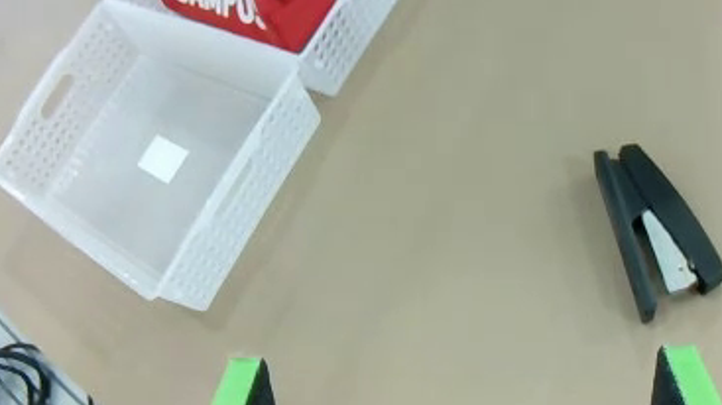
Operator: Can you tell how far the white label located at (162, 162) is from the camera? Reply in plain English.
Robot: The distance from the camera to the white label located at (162, 162) is 0.634 m.
Operator: How far away from the viewer does the stapler sit? Reply in plain English.
Robot: Looking through the camera, the stapler is about 0.465 m away.
Operator: Hey, how wide's the stapler? Reply in plain English.
Robot: The width of the stapler is 0.054 m.
Operator: Measure how far the white label located at (162, 162) and the stapler located at (646, 211) are from each other. Reply in plain English.
Robot: In the real scene, the white label located at (162, 162) and the stapler located at (646, 211) are separated by 0.436 m, point to point.
